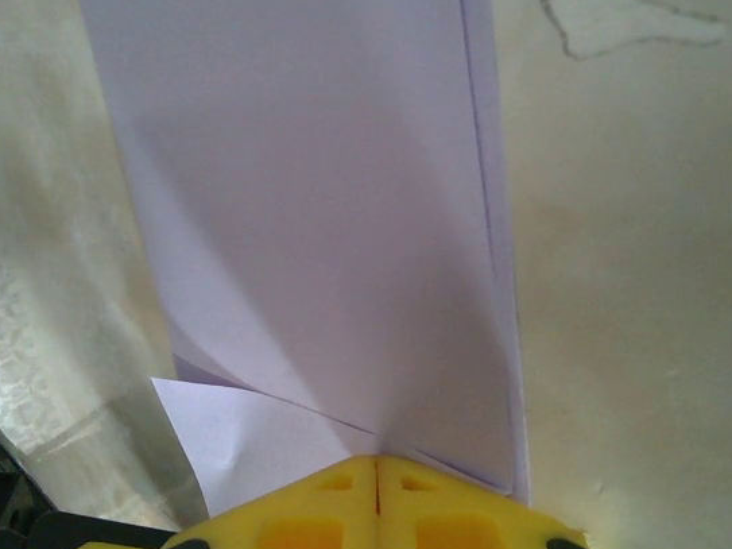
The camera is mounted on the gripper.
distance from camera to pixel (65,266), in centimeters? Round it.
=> 18 centimeters
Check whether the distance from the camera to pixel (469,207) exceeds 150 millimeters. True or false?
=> false
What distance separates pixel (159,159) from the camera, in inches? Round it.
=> 5 inches
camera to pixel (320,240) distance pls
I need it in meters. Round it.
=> 0.09 meters
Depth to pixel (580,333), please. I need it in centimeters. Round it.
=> 6 centimeters
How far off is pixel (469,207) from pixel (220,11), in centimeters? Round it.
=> 6 centimeters
